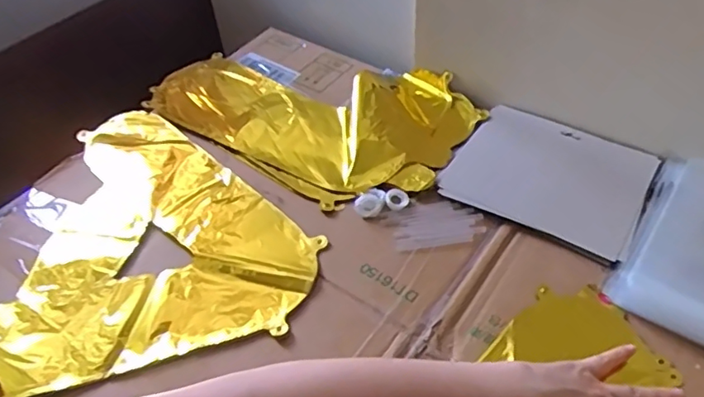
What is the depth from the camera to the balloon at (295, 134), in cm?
73.9
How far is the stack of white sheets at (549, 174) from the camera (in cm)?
64.3
